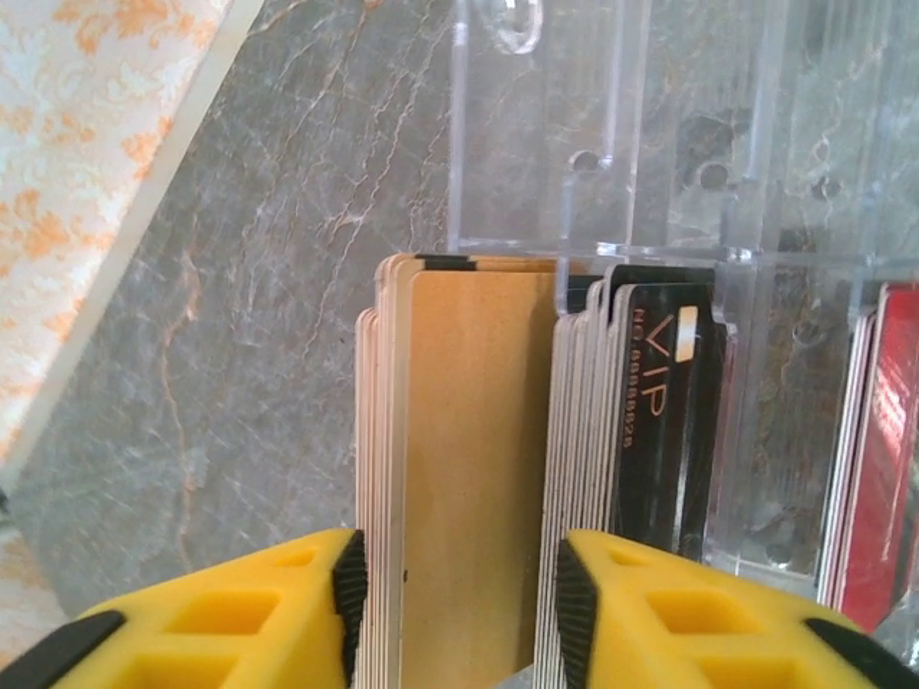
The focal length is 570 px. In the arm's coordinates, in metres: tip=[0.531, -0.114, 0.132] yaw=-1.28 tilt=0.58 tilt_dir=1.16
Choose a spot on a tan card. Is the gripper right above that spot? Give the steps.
Tan card: at (474, 474)
Where the gripper would land: (487, 530)
Gap right in the image ~ -0.002 m
Gap up in the image ~ 0.010 m
Image right, in the arm's axes = (cos(yaw), sin(yaw)) = (cos(-1.28), sin(-1.28)) = (0.287, -0.958)
Image up, in the arm's axes = (-sin(yaw), cos(yaw)) = (0.958, 0.287)
Move = gap right * image right + gap up * image up = -0.002 * (0.287, -0.958) + 0.010 * (0.958, 0.287) = (0.009, 0.005) m
Target = tip + move = (0.531, -0.114) + (0.009, 0.005) = (0.540, -0.109) m
Length of the move = sqrt(0.009**2 + 0.005**2) = 0.010 m
Lined up (within 0.02 m)? 0.010 < 0.02, so yes
